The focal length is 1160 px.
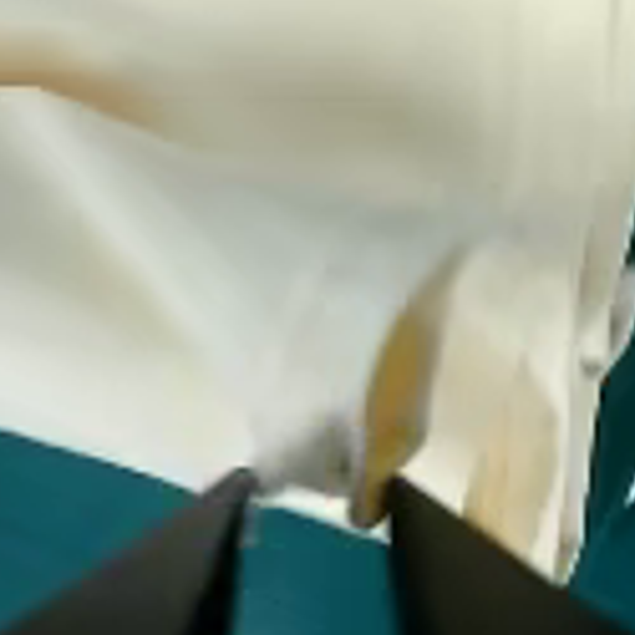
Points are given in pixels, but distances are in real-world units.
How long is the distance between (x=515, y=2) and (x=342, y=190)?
0.056 metres

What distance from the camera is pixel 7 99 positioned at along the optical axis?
274mm

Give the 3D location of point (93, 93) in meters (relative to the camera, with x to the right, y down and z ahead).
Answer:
(-0.053, -0.053, 0.272)

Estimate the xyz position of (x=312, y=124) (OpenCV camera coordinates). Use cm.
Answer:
(-0.1, -4.3, 26.1)

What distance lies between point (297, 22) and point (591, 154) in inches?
2.68

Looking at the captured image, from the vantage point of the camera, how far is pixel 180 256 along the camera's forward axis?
279mm

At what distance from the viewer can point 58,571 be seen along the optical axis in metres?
0.332

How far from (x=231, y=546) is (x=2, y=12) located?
0.167 m

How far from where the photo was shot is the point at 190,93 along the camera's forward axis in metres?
0.266

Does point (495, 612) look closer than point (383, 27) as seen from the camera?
Yes

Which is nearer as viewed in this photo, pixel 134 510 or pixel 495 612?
pixel 495 612

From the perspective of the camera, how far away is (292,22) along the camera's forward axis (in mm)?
250

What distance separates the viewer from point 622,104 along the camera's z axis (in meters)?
0.240

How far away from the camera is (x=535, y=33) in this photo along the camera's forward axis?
0.240m

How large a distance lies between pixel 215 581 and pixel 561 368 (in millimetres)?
141

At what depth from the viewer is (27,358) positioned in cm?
30.6

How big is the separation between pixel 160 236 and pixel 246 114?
0.121ft

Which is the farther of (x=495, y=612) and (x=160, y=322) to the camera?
(x=160, y=322)

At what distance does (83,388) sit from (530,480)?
11.7cm

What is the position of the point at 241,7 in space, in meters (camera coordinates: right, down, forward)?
(-0.016, -0.067, 0.251)

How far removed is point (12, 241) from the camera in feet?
0.948
